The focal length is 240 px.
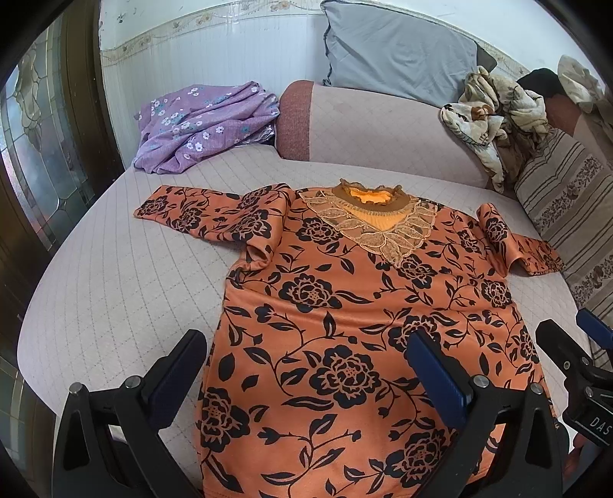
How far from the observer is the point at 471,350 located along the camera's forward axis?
239mm

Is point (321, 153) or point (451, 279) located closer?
point (451, 279)

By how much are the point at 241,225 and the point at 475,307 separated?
1.247 feet

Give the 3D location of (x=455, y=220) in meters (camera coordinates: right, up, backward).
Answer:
(0.326, 0.090, -0.432)

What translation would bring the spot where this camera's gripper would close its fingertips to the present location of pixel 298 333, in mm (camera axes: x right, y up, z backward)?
(-8, -46, -126)

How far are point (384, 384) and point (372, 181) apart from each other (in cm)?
45.6

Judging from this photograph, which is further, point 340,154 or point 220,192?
point 340,154

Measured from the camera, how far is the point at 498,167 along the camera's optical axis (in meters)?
0.54

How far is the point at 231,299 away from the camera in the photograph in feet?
0.92

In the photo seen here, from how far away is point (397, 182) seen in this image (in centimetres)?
53.8

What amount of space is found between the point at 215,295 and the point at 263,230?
4.42 inches

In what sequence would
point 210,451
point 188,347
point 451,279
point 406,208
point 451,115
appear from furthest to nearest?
point 451,115
point 406,208
point 451,279
point 210,451
point 188,347

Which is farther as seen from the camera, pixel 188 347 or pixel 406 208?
pixel 406 208

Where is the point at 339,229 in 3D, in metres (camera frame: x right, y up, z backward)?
(0.056, 0.054, -0.387)

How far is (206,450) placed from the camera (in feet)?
0.53

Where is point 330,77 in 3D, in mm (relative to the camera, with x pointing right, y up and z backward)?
(80, 601, -596)

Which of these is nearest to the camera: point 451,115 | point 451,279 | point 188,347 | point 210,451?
point 188,347

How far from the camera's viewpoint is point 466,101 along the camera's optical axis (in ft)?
1.68

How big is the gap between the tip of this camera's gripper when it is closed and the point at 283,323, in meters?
0.14

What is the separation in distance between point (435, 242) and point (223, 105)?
71.4 cm

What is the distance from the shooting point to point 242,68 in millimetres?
639

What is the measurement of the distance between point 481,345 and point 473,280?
0.408ft

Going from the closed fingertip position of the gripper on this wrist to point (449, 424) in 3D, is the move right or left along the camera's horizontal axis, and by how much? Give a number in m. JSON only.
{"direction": "right", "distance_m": 0.051}

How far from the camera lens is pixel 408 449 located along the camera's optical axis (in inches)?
6.51

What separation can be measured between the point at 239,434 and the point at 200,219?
13.25 inches

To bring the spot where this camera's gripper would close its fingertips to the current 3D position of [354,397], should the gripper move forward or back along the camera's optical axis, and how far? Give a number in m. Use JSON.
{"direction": "forward", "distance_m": 0.080}

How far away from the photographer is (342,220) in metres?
0.41
